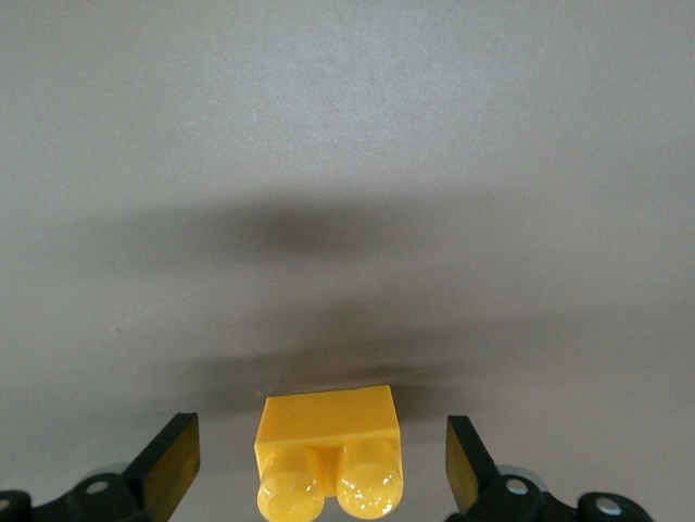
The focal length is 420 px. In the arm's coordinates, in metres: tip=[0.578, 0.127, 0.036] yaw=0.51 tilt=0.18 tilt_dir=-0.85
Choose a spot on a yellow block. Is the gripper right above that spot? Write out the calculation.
Yellow block: pixel (326, 423)
Where the gripper would land: (326, 369)
Offset right in the image ≈ 0.000 m
Offset up in the image ≈ -0.013 m
Image right, in the arm's axes = (cos(yaw), sin(yaw)) = (cos(0.51), sin(0.51)) = (0.873, 0.488)
Image up, in the arm's axes = (-sin(yaw), cos(yaw)) = (-0.488, 0.873)
Move = offset right * image right + offset up * image up = 0.000 * (0.873, 0.488) + (-0.013) * (-0.488, 0.873) = (0.006, -0.011) m
New position = tip + move = (0.578, 0.127) + (0.006, -0.011) = (0.584, 0.116) m
Distance to move = sqrt(0.006^2 + (-0.011)^2) = 0.013 m
Lined up (within 0.02 m)? 0.013 < 0.02, so yes
